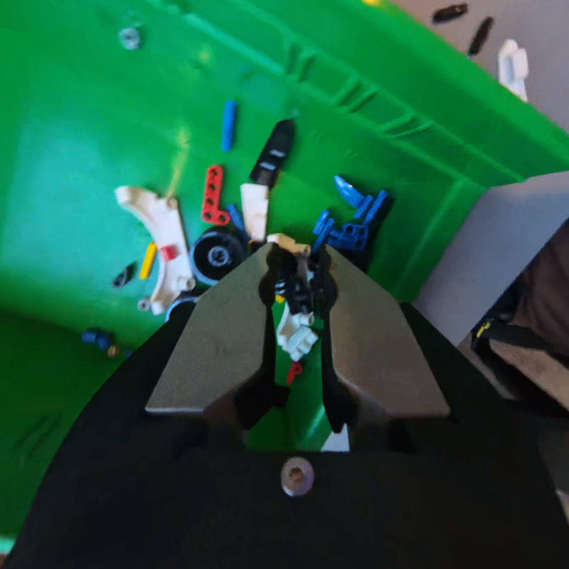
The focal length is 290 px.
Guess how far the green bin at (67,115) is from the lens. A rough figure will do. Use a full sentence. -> The z-distance from the camera to the green bin at (67,115) is 16 centimeters.
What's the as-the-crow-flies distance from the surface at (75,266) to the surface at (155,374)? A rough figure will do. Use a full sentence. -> The distance of the surface at (75,266) from the surface at (155,374) is about 15 centimeters.
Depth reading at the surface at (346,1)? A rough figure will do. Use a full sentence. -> The camera sees the surface at (346,1) at a depth of 6 centimeters.
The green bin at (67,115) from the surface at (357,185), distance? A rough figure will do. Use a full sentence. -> A string stretched from the green bin at (67,115) to the surface at (357,185) would measure 16 centimeters.
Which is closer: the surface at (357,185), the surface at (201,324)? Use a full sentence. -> Out of the surface at (357,185) and the surface at (201,324), closest to the camera is the surface at (201,324).
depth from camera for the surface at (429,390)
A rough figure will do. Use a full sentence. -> In this image, the depth of the surface at (429,390) is roughly 7 centimeters.
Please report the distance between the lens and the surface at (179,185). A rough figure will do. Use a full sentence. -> The surface at (179,185) has a depth from the camera of 17 centimeters.
